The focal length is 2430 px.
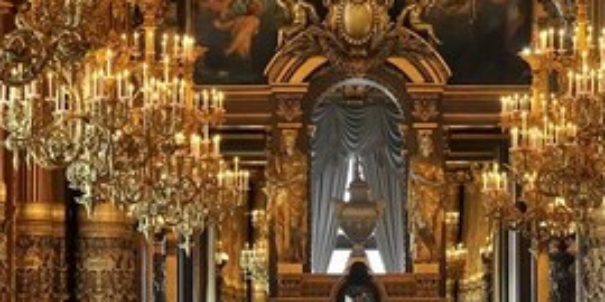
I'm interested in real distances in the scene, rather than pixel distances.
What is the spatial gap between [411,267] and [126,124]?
1055 inches

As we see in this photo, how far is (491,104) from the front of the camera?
51.5m

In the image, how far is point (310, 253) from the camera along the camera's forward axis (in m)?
52.0

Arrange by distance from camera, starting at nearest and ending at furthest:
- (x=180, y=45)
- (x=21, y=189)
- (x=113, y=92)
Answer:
(x=113, y=92) → (x=180, y=45) → (x=21, y=189)

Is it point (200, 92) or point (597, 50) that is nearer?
point (597, 50)

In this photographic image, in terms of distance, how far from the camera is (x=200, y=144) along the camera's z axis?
1347 inches

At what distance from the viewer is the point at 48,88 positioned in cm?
2729

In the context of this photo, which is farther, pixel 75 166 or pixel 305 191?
pixel 305 191

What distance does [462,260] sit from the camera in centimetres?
5765

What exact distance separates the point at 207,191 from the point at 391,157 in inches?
750

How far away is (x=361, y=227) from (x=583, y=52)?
26.6 metres

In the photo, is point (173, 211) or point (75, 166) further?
point (173, 211)

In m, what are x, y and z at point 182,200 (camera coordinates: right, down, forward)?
(-1.65, 0.68, 33.61)

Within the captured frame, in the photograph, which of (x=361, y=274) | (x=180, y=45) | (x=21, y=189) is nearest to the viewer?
(x=180, y=45)

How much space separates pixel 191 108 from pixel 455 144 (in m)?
25.9

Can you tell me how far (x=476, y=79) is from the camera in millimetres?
51721

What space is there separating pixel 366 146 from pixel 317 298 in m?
4.69

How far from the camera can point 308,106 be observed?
167ft

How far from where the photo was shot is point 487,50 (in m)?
51.6

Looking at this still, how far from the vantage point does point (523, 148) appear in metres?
32.4

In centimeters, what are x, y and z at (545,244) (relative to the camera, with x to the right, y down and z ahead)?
(471, 182, 4707)

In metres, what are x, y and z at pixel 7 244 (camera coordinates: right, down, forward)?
(-4.27, 1.36, 35.36)

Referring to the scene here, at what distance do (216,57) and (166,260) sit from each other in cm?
463
